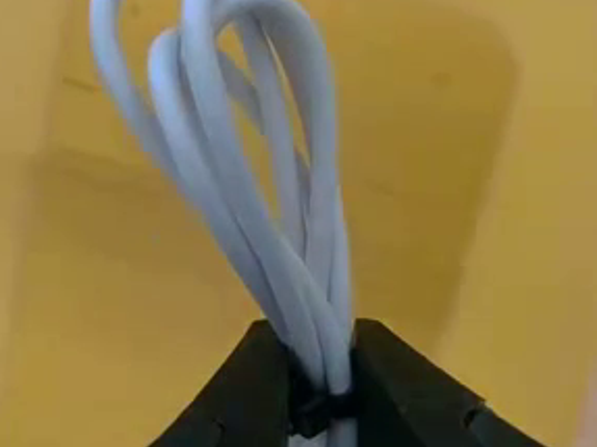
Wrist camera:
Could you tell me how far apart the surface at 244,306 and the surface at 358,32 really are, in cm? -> 6.9 cm
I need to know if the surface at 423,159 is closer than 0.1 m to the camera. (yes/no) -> no
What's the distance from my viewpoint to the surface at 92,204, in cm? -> 16.3 cm
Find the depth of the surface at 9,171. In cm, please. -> 16.4 cm
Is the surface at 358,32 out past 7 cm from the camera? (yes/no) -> yes
